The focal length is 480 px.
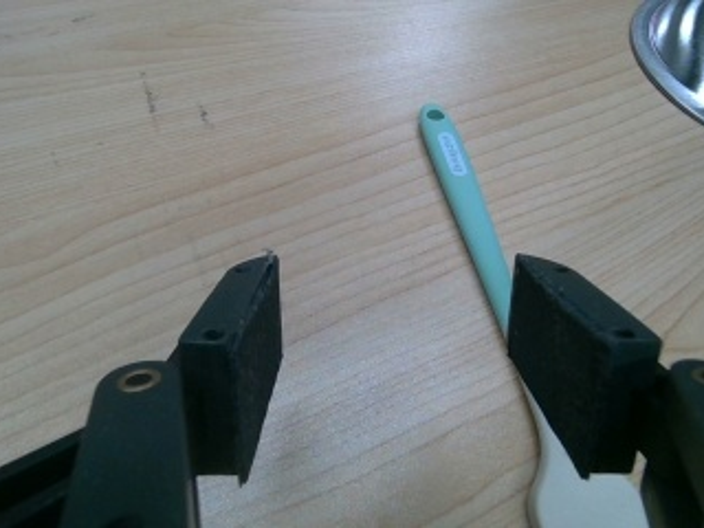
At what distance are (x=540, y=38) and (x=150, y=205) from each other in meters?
0.21

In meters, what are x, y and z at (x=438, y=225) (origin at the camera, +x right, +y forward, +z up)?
(0.034, 0.188, 0.015)

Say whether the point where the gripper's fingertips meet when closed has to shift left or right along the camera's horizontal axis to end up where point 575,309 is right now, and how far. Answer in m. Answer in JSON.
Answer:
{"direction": "right", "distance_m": 0.029}

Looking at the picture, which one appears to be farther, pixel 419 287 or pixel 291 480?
pixel 419 287

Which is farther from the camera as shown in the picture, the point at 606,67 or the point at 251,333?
the point at 606,67

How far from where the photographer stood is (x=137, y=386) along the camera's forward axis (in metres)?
0.07

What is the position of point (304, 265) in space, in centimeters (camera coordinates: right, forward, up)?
(-1.7, 17.6, 0.0)

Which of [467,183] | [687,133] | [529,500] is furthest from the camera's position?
[687,133]

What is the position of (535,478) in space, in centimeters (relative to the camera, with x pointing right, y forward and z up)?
(5.4, 14.0, -6.3)

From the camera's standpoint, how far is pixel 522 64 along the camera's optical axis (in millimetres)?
241

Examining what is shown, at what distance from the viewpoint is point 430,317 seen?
0.17m

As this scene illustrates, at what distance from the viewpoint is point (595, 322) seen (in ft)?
0.25

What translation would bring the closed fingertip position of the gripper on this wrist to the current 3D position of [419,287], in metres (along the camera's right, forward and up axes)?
(0.015, 0.060, -0.001)

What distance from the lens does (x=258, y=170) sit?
19.8cm

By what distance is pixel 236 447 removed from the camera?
75 millimetres

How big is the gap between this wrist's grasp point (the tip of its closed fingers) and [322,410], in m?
0.06

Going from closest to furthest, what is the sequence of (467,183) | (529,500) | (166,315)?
(529,500) < (166,315) < (467,183)

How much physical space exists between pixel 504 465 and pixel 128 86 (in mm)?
221

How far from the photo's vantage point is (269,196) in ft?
0.63

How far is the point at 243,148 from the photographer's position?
0.20 meters

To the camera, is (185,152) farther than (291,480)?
Yes

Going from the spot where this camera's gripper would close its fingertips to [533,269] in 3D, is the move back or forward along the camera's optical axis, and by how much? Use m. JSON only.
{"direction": "back", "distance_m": 0.018}

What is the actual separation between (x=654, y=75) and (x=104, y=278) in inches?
10.55

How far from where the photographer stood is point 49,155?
198 millimetres

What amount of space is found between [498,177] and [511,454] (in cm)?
11.1

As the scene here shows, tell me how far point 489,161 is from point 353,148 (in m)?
0.06

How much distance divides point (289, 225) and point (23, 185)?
0.11m
